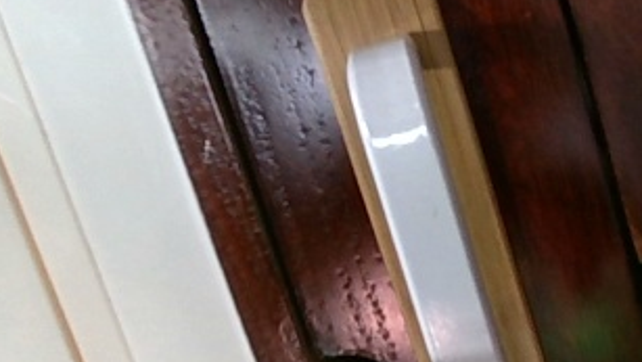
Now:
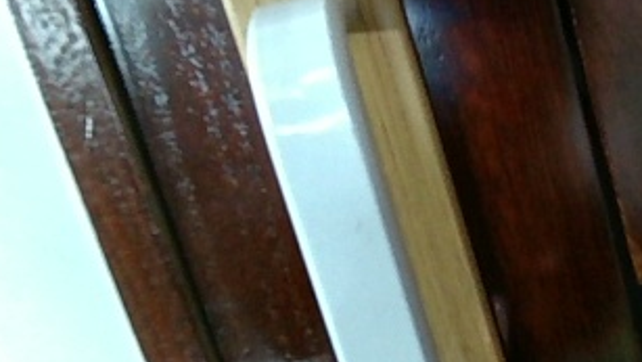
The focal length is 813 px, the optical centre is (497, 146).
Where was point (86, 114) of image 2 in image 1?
[205, 137]
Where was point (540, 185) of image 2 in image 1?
[561, 186]
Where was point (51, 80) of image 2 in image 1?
[178, 112]
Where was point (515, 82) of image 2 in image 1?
[540, 106]
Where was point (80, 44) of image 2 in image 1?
[200, 83]
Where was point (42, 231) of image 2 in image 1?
[166, 231]
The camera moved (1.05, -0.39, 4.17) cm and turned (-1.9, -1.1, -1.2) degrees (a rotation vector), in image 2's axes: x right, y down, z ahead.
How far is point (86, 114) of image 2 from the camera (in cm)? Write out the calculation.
Same point in image 1: (205, 137)
Lens distortion: small
With the camera's turn undone = (205, 137) rotated by (1.9, 1.1, 1.2) degrees = (223, 104)
Parallax in x = 223 - 86 = 137 px
Pixels from centre = 223 - 497 = -274 px
Depth = (focal length * move right - pixels from centre * move ahead) / parallax = (813 * 1.05 - (-274) * 4.17) / 137 = (853.65 - (-1142.58)) / 137 = 1996.23 / 137 = 14.6 cm
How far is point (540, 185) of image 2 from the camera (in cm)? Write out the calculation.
Same point in image 1: (561, 186)
Lens distortion: small
With the camera's turn undone = (561, 186) rotated by (1.9, 1.1, 1.2) degrees = (576, 161)
Parallax in x = 576 - 540 = 36 px
Pixels from centre = 576 - 497 = 79 px
Depth = (focal length * move right - pixels from centre * move ahead) / parallax = (813 * 1.05 - 79 * 4.17) / 36 = (853.65 - 329.43) / 36 = 524.22 / 36 = 14.6 cm
